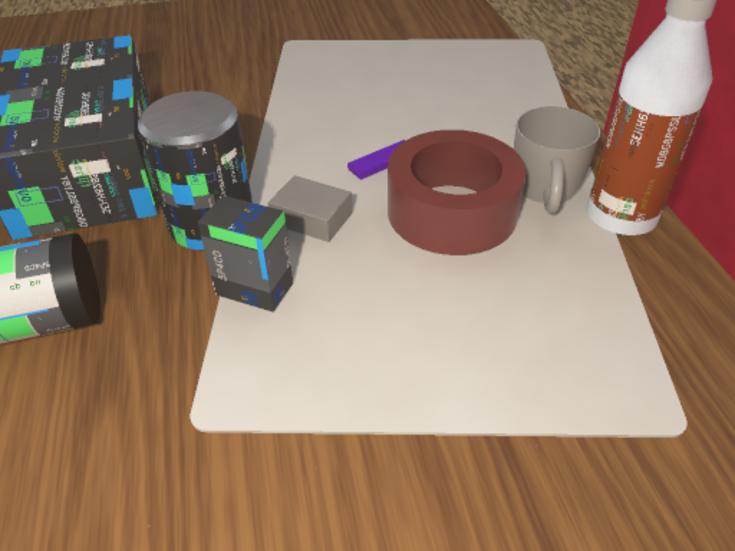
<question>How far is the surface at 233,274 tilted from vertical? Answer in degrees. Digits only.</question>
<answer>0</answer>
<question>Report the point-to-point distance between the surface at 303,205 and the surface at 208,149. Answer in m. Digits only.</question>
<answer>0.099</answer>
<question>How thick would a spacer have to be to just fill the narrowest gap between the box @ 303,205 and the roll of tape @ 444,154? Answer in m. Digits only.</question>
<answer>0.031</answer>
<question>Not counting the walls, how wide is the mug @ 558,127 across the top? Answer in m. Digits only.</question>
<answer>0.068</answer>
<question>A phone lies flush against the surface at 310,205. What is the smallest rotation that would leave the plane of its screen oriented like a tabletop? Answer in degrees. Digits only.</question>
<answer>1</answer>
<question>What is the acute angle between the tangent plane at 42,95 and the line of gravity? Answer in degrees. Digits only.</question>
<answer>90</answer>
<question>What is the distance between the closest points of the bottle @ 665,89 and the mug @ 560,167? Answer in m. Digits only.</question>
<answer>0.007</answer>
